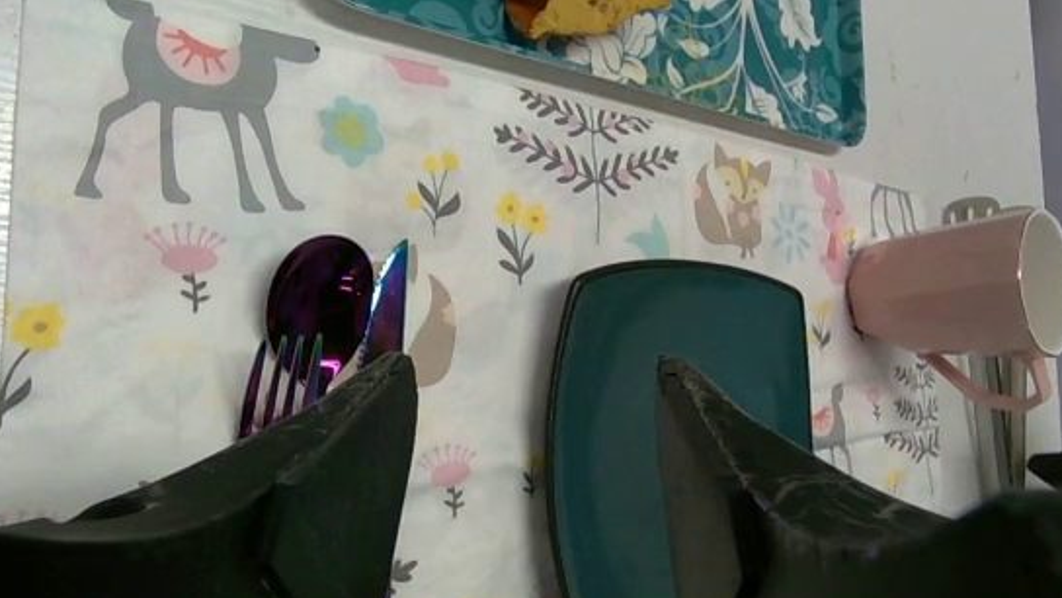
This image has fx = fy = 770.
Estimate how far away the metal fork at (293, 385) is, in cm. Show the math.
Real size: about 2.6 cm
Endpoints: (245, 388), (323, 384)
Size in pixels = sqrt((323 - 245)^2 + (388 - 384)^2) = 78 px
Distance from the camera = focal length * real size / size in pixels = 770 * 2.6 / 78 = 25.7 cm
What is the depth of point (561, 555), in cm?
31.6
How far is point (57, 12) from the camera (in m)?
0.239
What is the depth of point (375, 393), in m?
0.119
